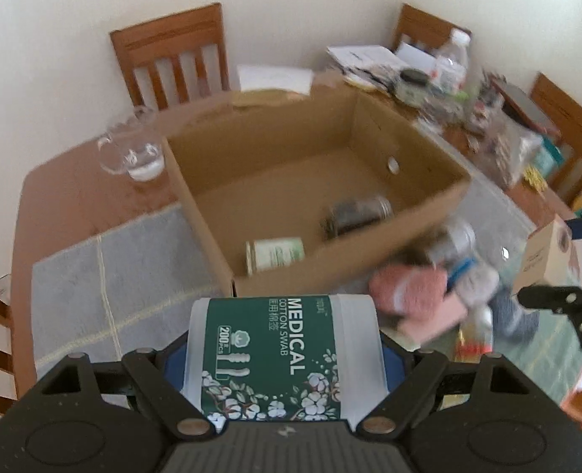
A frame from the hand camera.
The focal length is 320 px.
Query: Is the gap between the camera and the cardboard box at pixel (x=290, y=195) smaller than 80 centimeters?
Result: yes
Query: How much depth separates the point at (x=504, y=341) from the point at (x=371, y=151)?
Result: 15.8 centimeters
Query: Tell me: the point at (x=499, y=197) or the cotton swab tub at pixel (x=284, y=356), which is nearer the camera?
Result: the cotton swab tub at pixel (x=284, y=356)
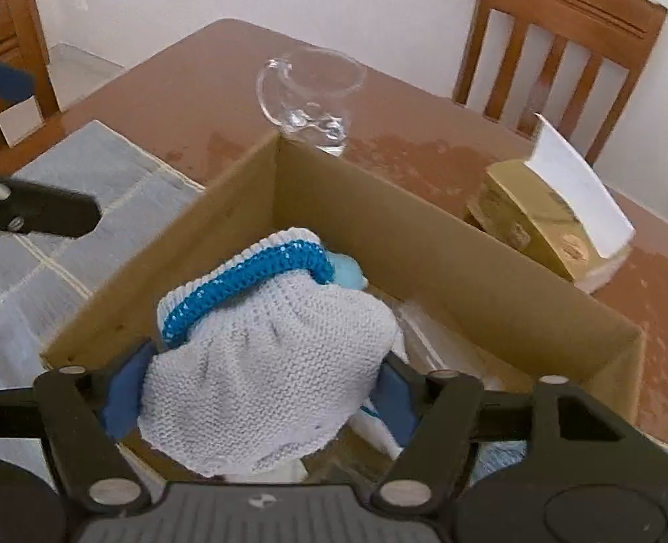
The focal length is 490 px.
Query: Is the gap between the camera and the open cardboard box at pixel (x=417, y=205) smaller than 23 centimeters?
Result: no
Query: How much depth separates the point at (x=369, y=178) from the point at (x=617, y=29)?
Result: 42.8 centimeters
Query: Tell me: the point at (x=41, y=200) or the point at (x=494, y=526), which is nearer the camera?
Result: the point at (x=494, y=526)
